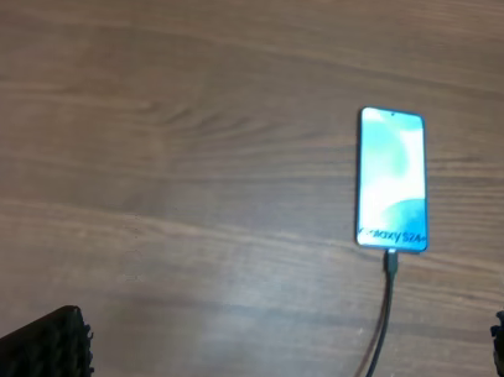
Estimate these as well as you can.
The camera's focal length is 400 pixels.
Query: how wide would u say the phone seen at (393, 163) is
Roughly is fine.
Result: For the phone seen at (393, 163), the width is 3 inches.
